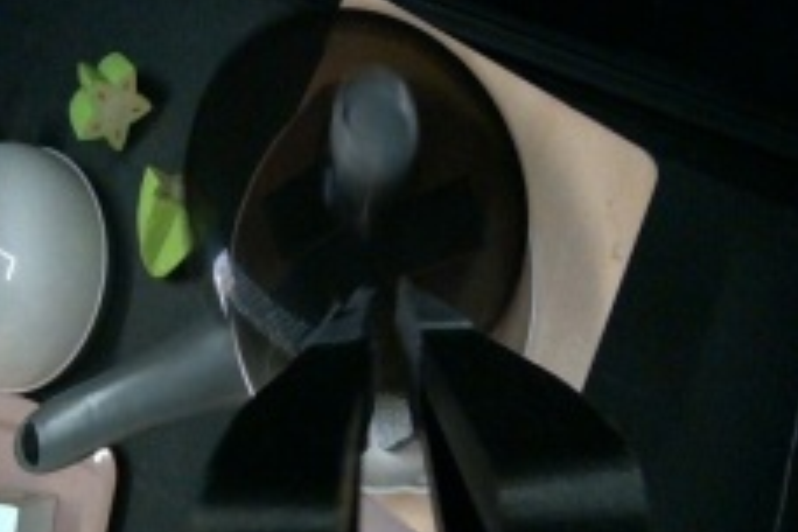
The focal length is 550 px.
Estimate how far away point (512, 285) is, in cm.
20.1
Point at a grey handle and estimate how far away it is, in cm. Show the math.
Pixel: (197, 369)
Opposite edges: (18, 437), (235, 357)
Span in pixels = sqrt((235 - 18)^2 + (437 - 357)^2) = 231 px
True span: about 8.6 cm
Depth = focal length * true span / span in pixels = 550 * 8.6 / 231 = 20.5 cm
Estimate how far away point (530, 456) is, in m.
0.074
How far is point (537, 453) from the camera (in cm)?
7.5
